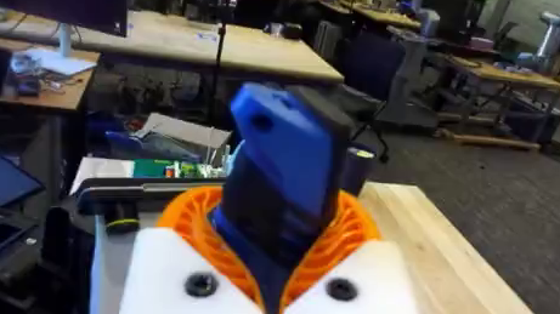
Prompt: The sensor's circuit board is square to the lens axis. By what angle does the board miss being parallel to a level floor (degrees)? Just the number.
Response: 67

